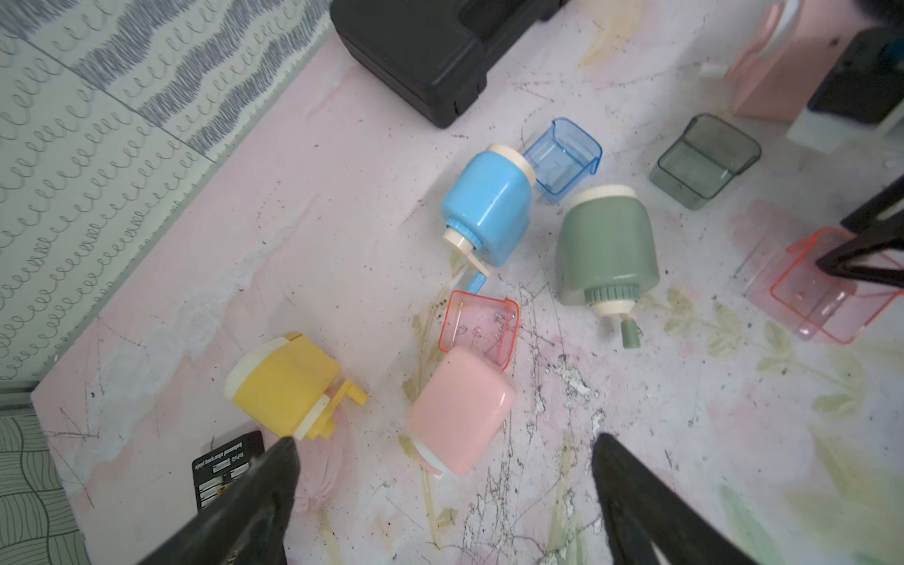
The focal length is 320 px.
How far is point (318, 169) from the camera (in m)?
0.383
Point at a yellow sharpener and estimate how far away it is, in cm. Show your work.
Position in the image: (280, 379)
Edge pixels: (250, 352), (336, 425)
Span in the image = √((336 - 250)² + (425 - 352)²) = 113 px
Real span ≈ 8.5 cm
Distance from the camera = focal length · real span / span in the image = 320 · 8.5 / 113 = 24.1 cm
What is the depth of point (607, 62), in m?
0.324
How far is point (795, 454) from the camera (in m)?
0.221
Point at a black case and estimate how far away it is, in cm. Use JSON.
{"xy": [431, 45], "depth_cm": 30.1}
